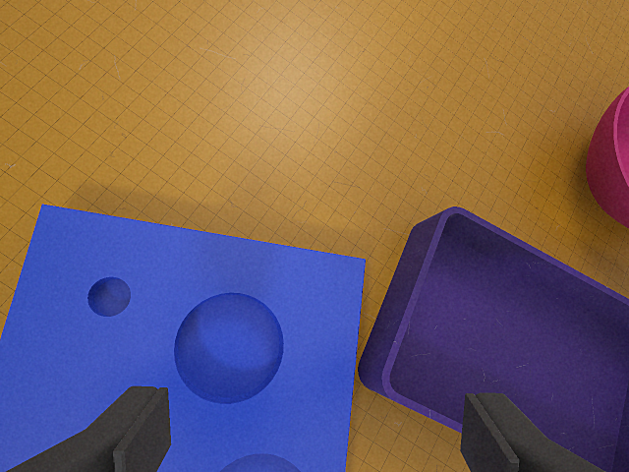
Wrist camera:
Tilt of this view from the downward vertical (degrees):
18
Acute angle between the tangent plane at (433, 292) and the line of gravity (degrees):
90
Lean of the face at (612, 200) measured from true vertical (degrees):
27
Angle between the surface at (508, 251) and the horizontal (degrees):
90
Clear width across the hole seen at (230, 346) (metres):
0.04
